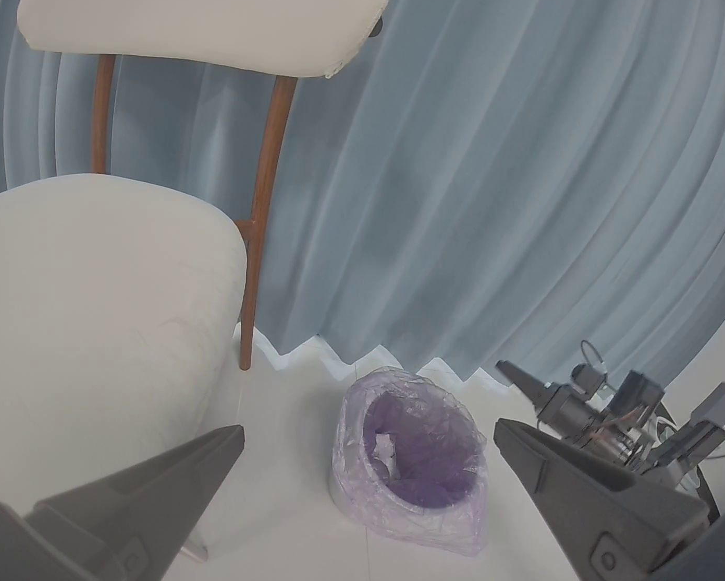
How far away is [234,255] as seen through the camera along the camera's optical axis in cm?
25.4

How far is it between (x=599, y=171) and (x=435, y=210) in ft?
1.392

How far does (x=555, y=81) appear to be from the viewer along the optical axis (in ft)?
1.190

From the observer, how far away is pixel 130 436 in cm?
9.9

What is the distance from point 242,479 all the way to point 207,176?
566 mm

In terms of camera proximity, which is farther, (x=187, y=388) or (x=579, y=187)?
(x=579, y=187)

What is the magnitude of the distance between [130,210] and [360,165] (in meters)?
0.366

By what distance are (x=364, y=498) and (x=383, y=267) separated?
429 mm

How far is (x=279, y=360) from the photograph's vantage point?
0.707 metres

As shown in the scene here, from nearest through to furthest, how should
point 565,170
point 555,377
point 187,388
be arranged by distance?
point 187,388 < point 565,170 < point 555,377

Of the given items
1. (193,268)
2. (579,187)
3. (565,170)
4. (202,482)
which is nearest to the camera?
(202,482)

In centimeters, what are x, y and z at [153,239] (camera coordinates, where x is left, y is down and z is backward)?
(19.4, -4.7, -21.0)

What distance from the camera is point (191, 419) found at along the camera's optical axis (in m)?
0.134

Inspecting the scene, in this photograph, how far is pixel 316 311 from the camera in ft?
2.256

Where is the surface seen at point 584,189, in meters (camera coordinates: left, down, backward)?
(-0.517, -0.236, -0.497)

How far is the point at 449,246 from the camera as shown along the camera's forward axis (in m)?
0.614

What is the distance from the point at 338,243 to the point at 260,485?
51.9 cm

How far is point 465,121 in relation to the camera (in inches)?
15.15

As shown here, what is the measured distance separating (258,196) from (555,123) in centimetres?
55.1

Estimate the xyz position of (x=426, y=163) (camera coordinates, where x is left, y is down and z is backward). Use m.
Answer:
(-0.115, -0.228, -0.451)

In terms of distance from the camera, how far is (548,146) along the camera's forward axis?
0.416 metres

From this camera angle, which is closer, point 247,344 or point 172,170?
point 172,170
